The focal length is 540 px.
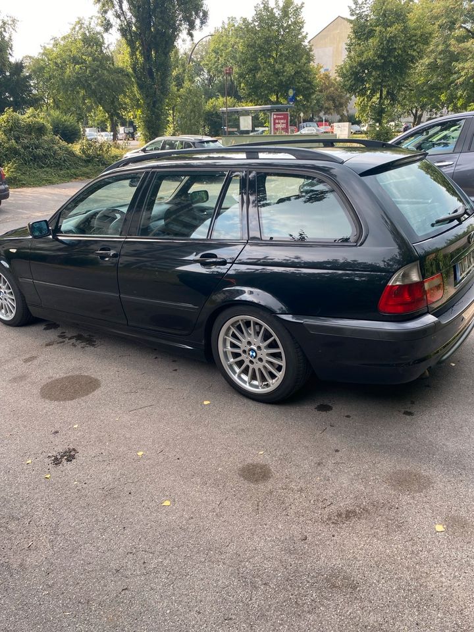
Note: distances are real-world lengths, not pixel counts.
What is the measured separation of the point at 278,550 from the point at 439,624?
0.71 metres

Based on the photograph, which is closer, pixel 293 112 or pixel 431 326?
pixel 431 326

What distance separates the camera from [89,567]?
2.39 metres

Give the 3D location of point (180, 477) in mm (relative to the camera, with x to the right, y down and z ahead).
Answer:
(-314, 901, 2988)

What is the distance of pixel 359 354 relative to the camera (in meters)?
3.23

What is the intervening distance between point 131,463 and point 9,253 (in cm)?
299

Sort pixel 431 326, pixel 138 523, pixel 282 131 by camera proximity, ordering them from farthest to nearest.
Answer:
pixel 282 131 > pixel 431 326 > pixel 138 523

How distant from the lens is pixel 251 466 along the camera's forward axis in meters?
3.05

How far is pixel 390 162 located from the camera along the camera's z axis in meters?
3.58

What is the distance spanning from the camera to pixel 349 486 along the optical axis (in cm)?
282

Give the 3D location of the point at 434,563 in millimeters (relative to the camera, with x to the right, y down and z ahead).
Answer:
(835, 1050, 2270)

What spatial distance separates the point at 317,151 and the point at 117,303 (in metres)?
1.98

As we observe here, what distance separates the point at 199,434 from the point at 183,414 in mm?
309

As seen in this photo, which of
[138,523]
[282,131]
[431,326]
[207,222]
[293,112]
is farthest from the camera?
[293,112]

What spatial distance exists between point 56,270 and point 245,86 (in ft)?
126

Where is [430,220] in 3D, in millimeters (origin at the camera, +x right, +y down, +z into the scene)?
(1242, -611, 3445)

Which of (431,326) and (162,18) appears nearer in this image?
(431,326)

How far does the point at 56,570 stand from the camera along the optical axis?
2.39 metres

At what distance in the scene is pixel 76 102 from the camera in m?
36.6

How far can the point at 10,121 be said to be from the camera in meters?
21.5

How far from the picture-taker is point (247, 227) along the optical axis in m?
3.64

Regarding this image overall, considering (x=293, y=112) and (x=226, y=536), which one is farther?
(x=293, y=112)

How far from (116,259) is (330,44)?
3153 inches
